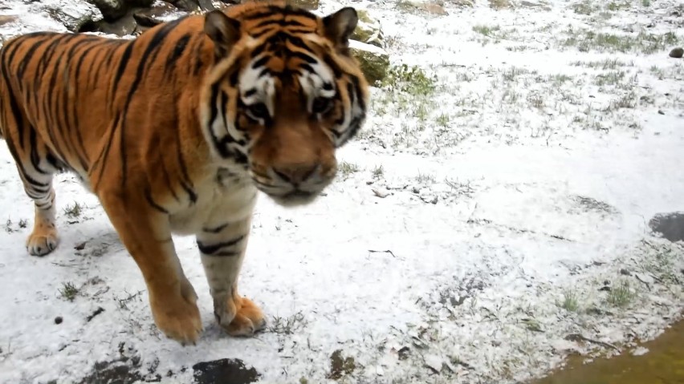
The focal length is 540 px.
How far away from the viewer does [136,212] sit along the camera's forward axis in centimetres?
223

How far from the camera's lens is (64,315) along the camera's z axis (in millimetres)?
2961

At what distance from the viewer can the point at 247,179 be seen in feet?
7.43

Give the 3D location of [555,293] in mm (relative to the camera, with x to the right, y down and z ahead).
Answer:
(1305, 617, 3301)

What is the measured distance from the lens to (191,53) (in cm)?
218

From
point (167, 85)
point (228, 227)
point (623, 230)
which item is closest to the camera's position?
point (167, 85)

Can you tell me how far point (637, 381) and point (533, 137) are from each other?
333 cm

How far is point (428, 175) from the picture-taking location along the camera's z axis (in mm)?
4688

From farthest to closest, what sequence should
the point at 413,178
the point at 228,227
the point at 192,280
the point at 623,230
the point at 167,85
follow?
the point at 413,178
the point at 623,230
the point at 192,280
the point at 228,227
the point at 167,85

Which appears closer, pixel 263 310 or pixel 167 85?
pixel 167 85

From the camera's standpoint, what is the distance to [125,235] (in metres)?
2.29

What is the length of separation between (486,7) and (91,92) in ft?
51.3

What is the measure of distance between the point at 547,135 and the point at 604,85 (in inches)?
93.6

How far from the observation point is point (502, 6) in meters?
16.4

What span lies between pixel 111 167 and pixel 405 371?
1696 mm

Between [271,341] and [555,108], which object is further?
[555,108]

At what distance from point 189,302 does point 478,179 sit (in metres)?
2.91

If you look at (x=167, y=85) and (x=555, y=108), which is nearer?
(x=167, y=85)

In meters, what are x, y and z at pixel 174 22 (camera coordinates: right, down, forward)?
(-0.76, -0.77, 2.47)

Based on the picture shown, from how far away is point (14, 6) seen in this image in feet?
24.3

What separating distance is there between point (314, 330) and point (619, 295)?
1826mm

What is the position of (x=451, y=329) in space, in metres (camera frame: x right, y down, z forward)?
(0.61, 0.77, 3.00)

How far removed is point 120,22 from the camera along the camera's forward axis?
8359mm
